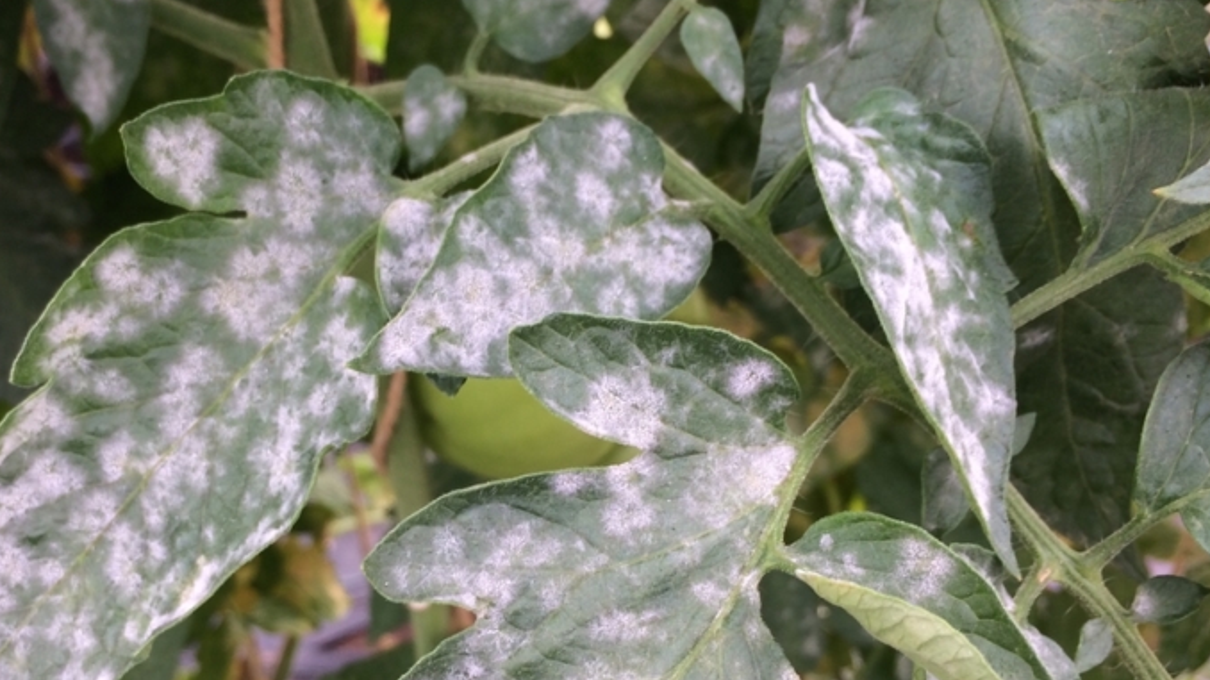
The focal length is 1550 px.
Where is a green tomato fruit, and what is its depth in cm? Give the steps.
Pixel: (505, 431)
Opposite edges: (418, 406), (629, 457)
Apparent span = sqrt((629 - 418)^2 + (457 - 406)^2) = 217 px
True span: about 4.5 cm
Depth = focal length * true span / apparent span = 1550 * 4.5 / 217 = 32.1 cm
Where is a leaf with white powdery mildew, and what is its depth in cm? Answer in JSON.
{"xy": [118, 459], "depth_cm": 24.0}
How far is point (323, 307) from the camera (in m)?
0.25
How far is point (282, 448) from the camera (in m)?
0.24
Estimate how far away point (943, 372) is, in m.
0.22
